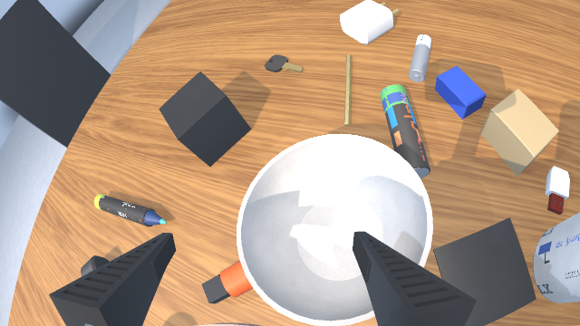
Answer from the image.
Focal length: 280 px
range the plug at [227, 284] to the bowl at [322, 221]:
3.0 inches
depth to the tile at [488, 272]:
5.4 inches
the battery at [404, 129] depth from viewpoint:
7.0 inches
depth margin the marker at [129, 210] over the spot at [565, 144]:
3.1 inches
